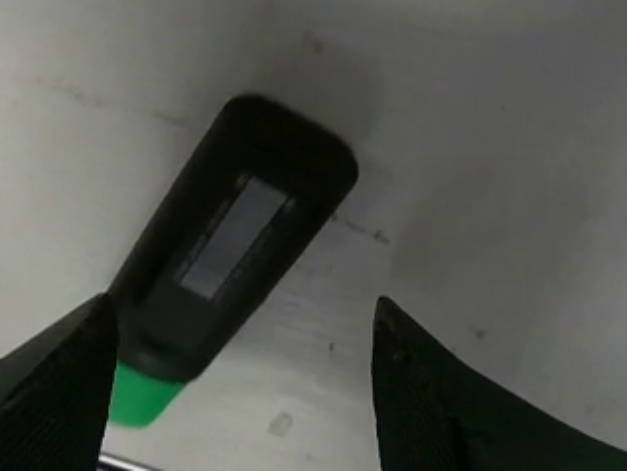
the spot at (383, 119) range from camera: 11.9 centimeters
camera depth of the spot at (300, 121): 12.2 centimeters
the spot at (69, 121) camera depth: 13.4 centimeters
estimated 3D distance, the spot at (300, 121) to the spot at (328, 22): 1.9 centimeters
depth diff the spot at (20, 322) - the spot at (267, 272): 5.9 centimeters
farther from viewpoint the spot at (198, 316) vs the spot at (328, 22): the spot at (198, 316)
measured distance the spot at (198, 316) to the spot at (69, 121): 4.4 centimeters
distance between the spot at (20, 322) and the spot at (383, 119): 12.2 centimeters
